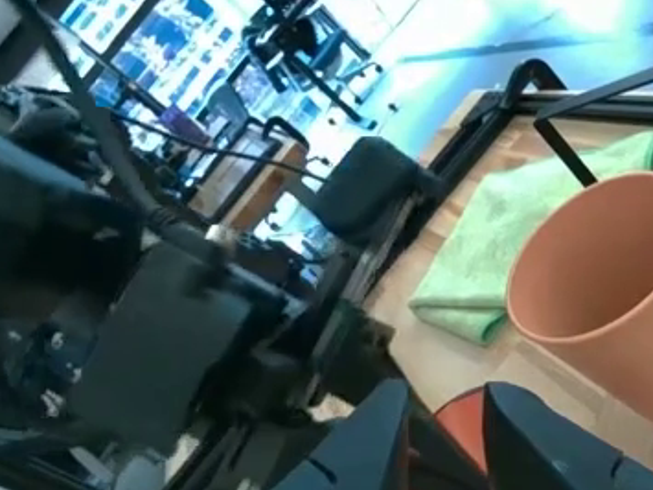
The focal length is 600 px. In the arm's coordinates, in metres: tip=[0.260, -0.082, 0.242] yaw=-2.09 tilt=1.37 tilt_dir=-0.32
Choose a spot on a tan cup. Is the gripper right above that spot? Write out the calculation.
Tan cup: pixel (622, 293)
Going straight down, the gripper lands: below the picture
Error right in the picture ≈ 0.009 m
Error up in the picture ≈ 0.162 m
Picture right, in the arm's axes = (cos(yaw), sin(yaw)) = (cos(-2.09), sin(-2.09)) = (-0.496, -0.868)
Picture up, in the arm's axes = (-sin(yaw), cos(yaw)) = (0.868, -0.496)
Move = error right × picture right + error up × picture up = 0.009 × (-0.496, -0.868) + 0.162 × (0.868, -0.496) = (0.136, -0.088) m
Target = tip + move = (0.260, -0.082) + (0.136, -0.088) = (0.396, -0.170) m
Distance to move = √(0.136² + (-0.088)²) = 0.162 m
Lined up (within 0.02 m)? 0.162 ≥ 0.02, so no
